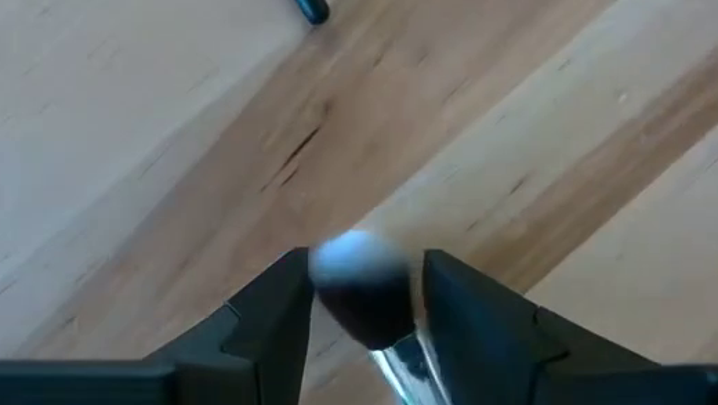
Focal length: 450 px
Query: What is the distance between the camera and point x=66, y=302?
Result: about 9.5 centimetres
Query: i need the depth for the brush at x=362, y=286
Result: about 10.4 centimetres
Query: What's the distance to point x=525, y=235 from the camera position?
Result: about 11.3 centimetres
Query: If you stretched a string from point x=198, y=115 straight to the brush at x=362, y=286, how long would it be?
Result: about 5.3 centimetres
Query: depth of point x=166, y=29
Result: about 9.1 centimetres
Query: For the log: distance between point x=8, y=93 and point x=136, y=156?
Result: about 2.8 centimetres
